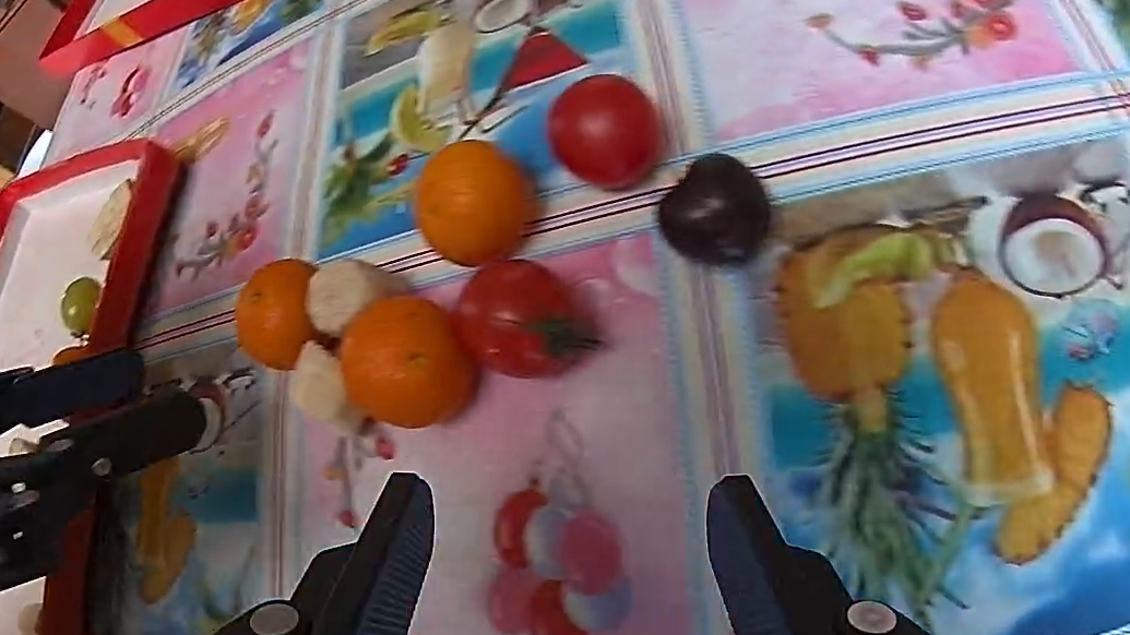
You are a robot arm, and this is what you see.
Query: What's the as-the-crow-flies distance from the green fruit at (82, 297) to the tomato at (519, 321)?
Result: Approximately 240 mm.
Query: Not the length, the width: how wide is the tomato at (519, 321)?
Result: Approximately 29 mm.
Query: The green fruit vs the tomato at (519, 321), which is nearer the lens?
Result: The tomato.
